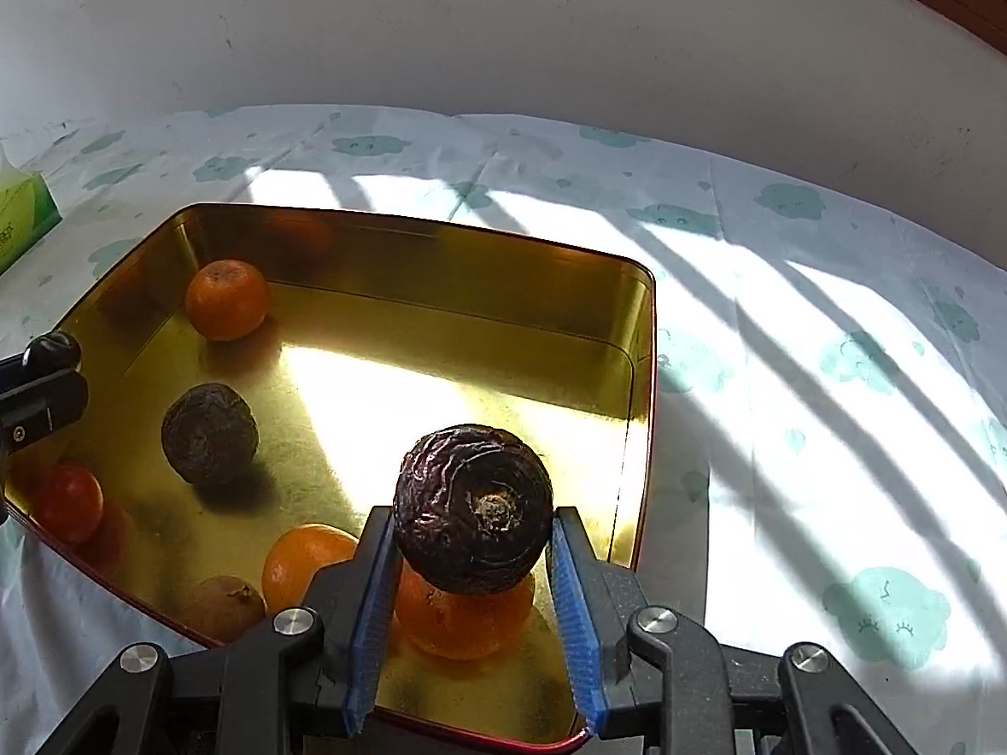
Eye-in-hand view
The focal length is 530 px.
| the larger wrinkled dark fruit at (473,494) width across | 3 cm. |
| the larger wrinkled dark fruit at (473,494) distance from viewpoint | 11 cm. |
